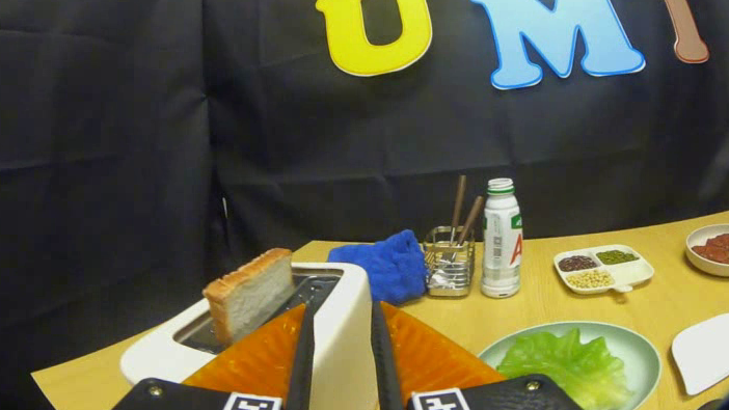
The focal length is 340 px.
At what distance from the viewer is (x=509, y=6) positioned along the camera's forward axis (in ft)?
1.891

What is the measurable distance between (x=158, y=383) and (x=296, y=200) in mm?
881

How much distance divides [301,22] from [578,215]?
0.892m

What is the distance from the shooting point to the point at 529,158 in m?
0.658

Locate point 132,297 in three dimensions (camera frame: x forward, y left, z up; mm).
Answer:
(762, 639, -319)

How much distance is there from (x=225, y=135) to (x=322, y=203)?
1.345ft

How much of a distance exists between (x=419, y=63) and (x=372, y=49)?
0.416 feet

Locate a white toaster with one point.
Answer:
(344, 367)

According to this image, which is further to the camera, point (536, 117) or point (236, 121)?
point (236, 121)

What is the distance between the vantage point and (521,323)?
403mm

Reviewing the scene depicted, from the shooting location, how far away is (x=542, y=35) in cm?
56.5

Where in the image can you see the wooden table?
(697, 300)

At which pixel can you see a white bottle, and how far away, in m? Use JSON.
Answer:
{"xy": [502, 238], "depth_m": 0.462}

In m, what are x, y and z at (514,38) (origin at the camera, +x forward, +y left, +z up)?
(0.597, -0.331, 0.397)

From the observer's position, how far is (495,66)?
63.8 centimetres

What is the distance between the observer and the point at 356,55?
76.0 cm

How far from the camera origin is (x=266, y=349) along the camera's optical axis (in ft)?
0.355

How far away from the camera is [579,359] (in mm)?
250

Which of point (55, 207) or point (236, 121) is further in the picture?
point (236, 121)

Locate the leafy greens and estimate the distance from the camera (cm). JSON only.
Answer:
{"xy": [570, 365], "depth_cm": 25.1}

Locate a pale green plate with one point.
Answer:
(640,352)

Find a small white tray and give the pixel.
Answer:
(712, 352)
